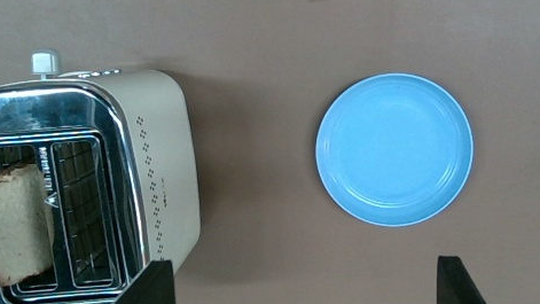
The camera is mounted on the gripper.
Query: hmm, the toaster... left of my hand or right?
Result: Left
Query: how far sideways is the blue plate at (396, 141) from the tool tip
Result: Right by 8.5 centimeters
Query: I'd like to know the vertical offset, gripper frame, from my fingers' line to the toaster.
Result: Up by 1.1 centimeters
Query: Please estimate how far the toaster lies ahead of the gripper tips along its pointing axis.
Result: 23.1 centimeters
